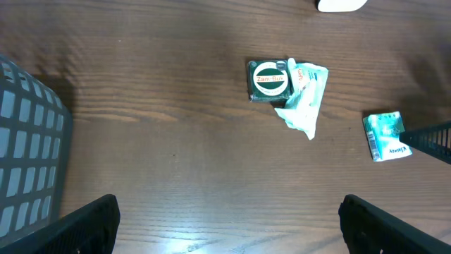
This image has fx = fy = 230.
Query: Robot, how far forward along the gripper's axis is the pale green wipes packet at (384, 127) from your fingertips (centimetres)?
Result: about 26.3 centimetres
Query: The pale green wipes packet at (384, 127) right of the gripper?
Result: yes
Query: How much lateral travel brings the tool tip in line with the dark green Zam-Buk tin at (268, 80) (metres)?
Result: 0.065 metres right
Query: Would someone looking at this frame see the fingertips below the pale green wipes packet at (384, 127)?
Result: yes
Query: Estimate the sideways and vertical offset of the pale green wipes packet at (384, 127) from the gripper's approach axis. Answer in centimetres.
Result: 25.7 centimetres right and 9.1 centimetres down
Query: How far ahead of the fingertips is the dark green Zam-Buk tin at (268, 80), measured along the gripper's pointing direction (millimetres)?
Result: about 286 millimetres
